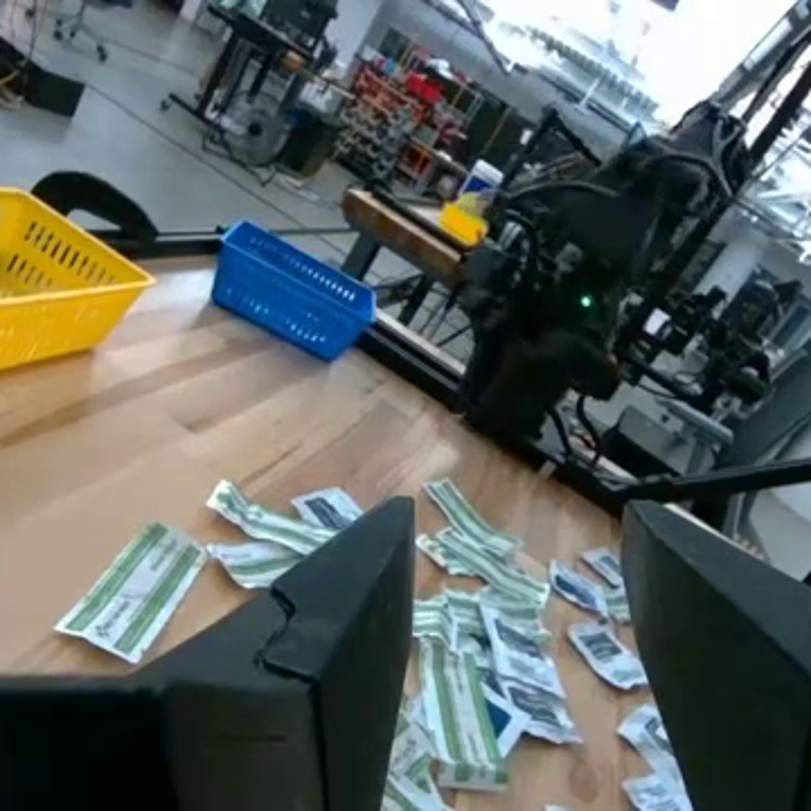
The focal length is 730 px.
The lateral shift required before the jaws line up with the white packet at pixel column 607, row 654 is 93 mm right.
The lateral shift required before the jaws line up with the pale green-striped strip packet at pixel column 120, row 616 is 149 mm left.
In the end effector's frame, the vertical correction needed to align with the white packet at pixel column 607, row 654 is 268 mm down.
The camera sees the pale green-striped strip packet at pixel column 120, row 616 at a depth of 302 mm.
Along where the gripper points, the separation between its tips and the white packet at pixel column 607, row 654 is 313 mm.
